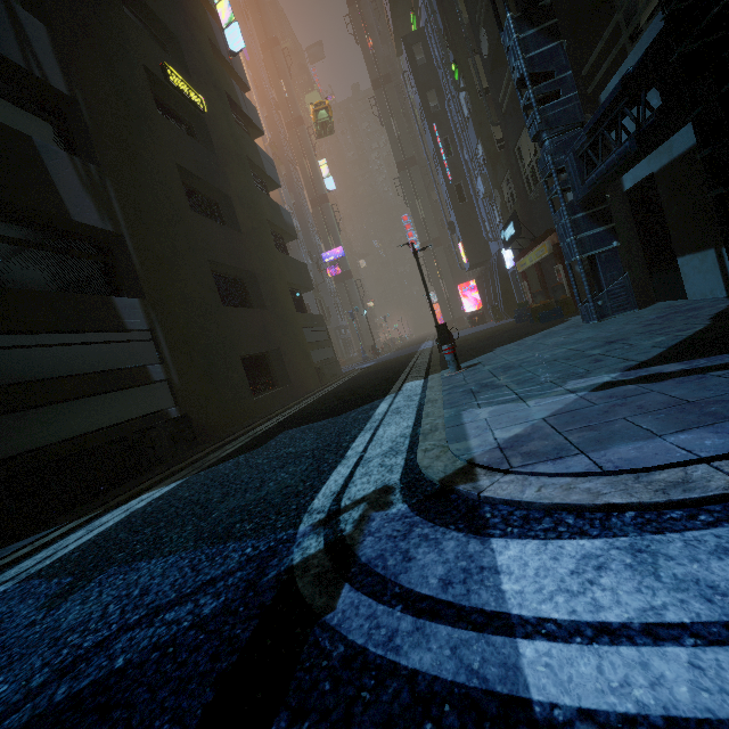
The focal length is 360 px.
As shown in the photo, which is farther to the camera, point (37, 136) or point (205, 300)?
point (205, 300)

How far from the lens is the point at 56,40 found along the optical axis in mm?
7883

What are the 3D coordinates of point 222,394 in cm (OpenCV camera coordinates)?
(-382, 81, 981)

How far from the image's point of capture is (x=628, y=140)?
17.8ft

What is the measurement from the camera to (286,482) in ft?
12.0

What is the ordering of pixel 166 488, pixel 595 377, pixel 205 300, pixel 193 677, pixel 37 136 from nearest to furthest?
pixel 193 677, pixel 595 377, pixel 166 488, pixel 37 136, pixel 205 300

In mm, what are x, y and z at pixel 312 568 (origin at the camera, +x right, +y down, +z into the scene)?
(-279, 1101, 1963)

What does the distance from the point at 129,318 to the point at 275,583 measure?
7.46m

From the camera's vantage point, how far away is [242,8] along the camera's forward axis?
36.3 metres

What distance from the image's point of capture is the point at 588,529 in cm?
164

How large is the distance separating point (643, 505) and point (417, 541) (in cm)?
105

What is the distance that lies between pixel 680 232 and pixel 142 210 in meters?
11.5

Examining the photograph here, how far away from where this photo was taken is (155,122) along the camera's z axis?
34.6 feet

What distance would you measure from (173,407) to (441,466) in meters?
7.19

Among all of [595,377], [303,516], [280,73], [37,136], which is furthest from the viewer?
[280,73]

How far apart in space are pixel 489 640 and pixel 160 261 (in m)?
10.1

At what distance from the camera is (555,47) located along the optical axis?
24.4 ft

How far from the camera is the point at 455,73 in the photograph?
18328mm

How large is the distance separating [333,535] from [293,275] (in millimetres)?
16999

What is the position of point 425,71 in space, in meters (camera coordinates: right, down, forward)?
(3.85, -18.53, 23.03)

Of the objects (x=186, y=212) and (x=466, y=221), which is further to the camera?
(x=466, y=221)

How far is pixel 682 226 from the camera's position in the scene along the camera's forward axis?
21.3 ft

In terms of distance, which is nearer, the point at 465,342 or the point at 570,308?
the point at 570,308
